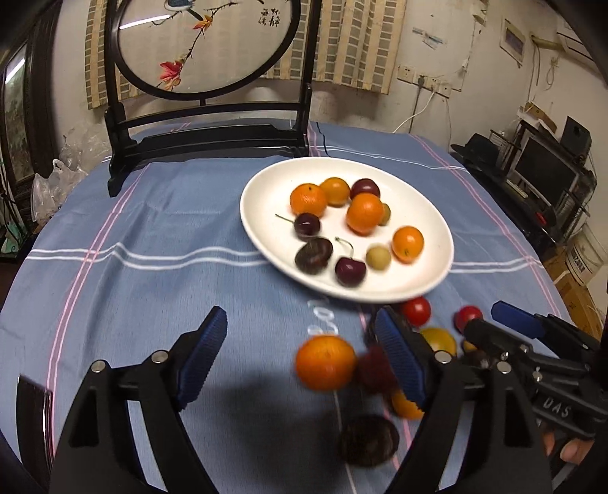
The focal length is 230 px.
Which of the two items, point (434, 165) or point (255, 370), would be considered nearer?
point (255, 370)

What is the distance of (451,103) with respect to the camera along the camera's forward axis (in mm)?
884

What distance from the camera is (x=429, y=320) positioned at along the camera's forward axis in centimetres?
19.8

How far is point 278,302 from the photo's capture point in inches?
7.87

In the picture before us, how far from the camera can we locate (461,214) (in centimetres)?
34.3

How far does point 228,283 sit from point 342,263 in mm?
105

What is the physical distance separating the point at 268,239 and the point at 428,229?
206 mm

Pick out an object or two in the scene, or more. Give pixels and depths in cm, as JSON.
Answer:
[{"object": "orange", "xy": [325, 362], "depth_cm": 13.9}, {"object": "white plate", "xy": [265, 182], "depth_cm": 28.8}, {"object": "bench", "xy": [133, 236], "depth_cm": 22.4}]

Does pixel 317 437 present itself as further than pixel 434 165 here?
No

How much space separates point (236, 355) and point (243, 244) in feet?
0.384

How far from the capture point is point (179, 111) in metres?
0.297

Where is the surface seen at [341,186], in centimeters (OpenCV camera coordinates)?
(5.1, -7.9, 28.1)

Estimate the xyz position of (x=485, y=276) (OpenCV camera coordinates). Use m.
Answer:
(0.255, 0.037, 0.247)

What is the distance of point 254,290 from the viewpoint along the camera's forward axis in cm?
20.6

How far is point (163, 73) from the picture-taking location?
23.5 centimetres

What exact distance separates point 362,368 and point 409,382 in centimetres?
6.9

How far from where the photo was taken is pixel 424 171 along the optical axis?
1.446 ft
